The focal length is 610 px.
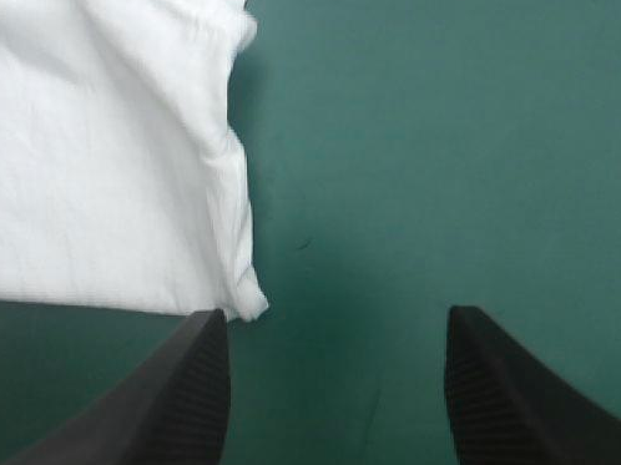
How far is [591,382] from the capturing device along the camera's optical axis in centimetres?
26.7

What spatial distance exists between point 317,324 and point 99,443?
0.627 ft

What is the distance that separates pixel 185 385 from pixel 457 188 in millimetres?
201

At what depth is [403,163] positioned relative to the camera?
27.2 centimetres

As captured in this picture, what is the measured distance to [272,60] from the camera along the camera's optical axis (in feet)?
0.904

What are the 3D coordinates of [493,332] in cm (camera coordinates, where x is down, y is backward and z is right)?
(1.7, -10.6, 3.1)

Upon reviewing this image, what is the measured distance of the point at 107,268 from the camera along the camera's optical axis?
26.1 centimetres

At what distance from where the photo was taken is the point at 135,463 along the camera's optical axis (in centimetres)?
7.3

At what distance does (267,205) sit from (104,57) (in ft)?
0.310

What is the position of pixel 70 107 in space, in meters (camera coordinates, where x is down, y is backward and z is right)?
(-0.053, -0.260, -0.101)

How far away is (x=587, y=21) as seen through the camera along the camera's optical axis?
279mm

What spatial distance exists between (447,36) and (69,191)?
17.9 cm

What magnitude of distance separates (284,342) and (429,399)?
65 millimetres

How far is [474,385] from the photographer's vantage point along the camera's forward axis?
103 millimetres

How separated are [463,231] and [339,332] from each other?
0.228 feet

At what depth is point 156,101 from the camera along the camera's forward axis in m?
0.266

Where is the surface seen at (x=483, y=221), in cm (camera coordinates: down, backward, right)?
(-0.5, -27.0, 7.6)

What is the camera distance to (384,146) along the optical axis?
273 millimetres
